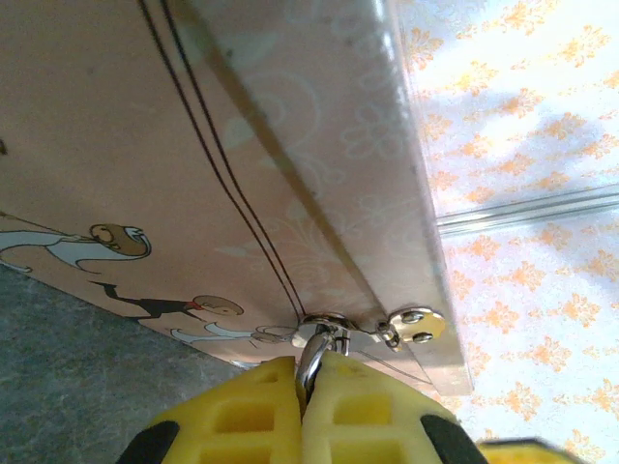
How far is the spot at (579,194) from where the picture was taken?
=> ~70 centimetres
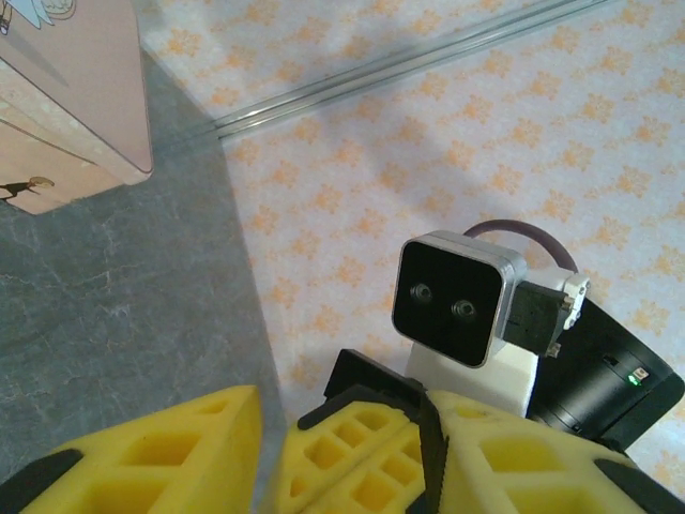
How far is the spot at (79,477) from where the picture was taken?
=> ~6 centimetres
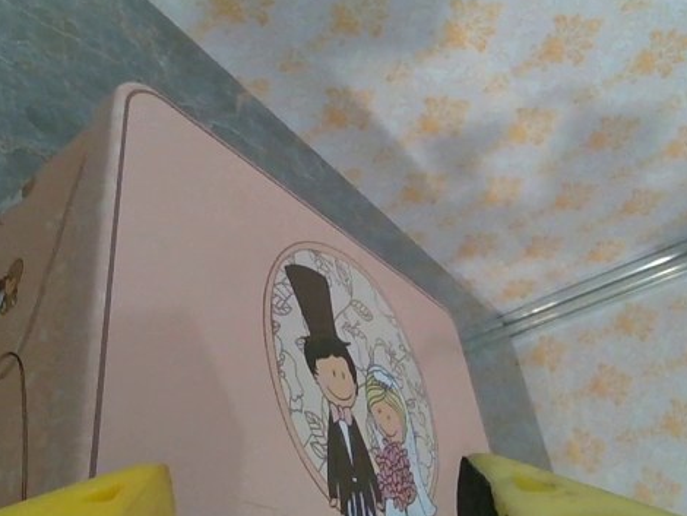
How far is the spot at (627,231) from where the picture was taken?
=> ~75 centimetres
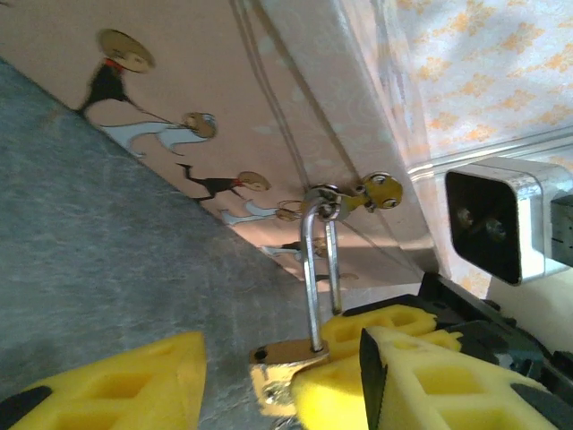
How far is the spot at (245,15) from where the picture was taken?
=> ~7 centimetres
